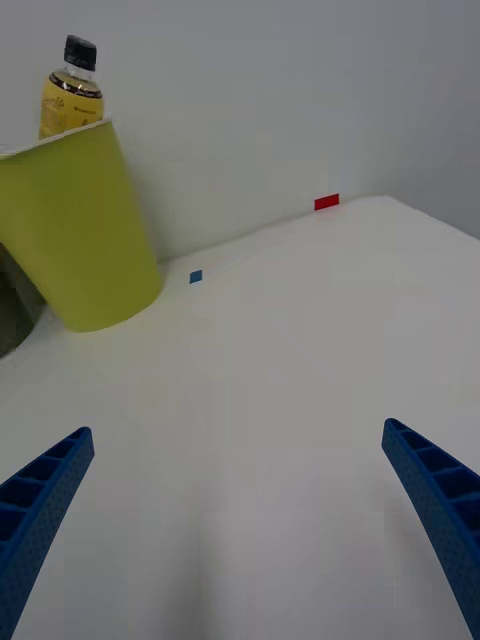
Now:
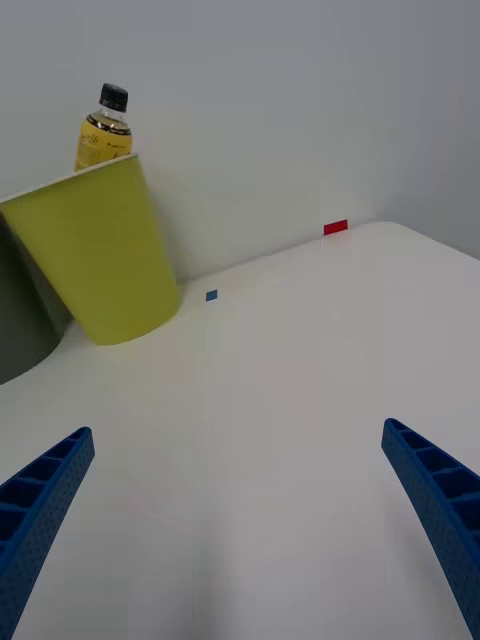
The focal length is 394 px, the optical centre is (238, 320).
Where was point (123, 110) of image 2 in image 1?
[92, 68]
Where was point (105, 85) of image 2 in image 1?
[70, 37]
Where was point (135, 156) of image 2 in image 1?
[109, 122]
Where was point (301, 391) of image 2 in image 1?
[298, 388]
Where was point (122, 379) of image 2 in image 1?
[101, 372]
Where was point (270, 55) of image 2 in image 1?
[257, 7]
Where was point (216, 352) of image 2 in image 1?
[203, 341]
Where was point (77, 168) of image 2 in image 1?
[41, 136]
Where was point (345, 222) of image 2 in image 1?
[337, 197]
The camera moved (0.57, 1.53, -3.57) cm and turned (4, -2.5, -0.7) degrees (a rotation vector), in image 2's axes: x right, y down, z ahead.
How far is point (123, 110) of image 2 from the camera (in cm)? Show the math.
Match in image 1: (92, 68)
Lens distortion: small
Corrected for the turn = (92, 68) rotated by (-4, 2.5, 0.7) degrees = (119, 107)
Shift in x = 119 - 123 = -4 px, too small to triangulate
Depth by eye ≈ 47.5 cm
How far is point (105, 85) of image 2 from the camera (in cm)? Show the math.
Match in image 1: (70, 37)
Lens distortion: small
Corrected for the turn = (70, 37) rotated by (-4, 2.5, 0.7) degrees = (100, 79)
Shift in y = 79 - 85 = -6 px, too small to triangulate
Depth by eye ≈ 45.9 cm
